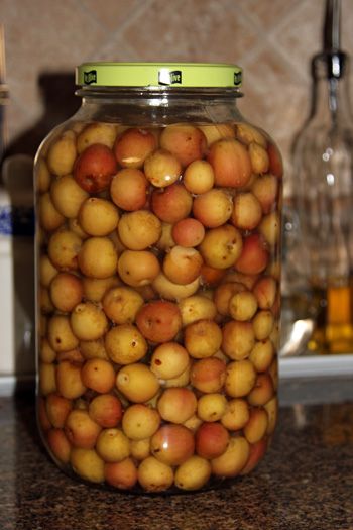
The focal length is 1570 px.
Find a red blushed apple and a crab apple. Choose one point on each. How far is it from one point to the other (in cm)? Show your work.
Red blushed apple: pixel (95, 168), depth ≈ 98.0 cm
Crab apple: pixel (230, 163), depth ≈ 98.4 cm
Gap across the image ≈ 8.5 cm
Depth gap = 98.4 - 98.0 = 0.4 cm
Total distance = √(gap across the image² + depth gap²) = √(8.5² + 0.4²) = 8.5 cm
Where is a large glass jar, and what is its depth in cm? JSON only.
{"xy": [156, 281], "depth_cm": 98.0}
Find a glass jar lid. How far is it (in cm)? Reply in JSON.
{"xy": [158, 74], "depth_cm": 96.2}
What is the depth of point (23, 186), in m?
1.25
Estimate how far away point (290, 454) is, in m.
1.11
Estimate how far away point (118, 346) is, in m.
0.98
